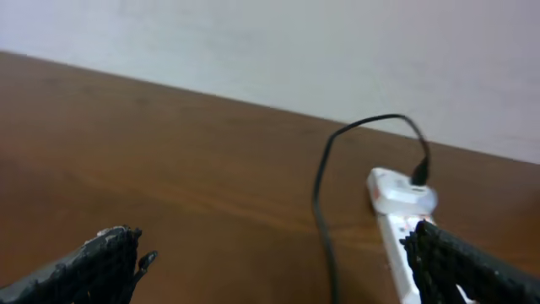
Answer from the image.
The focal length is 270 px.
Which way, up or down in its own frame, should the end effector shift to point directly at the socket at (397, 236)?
Down.
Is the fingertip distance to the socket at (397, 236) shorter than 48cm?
Yes.
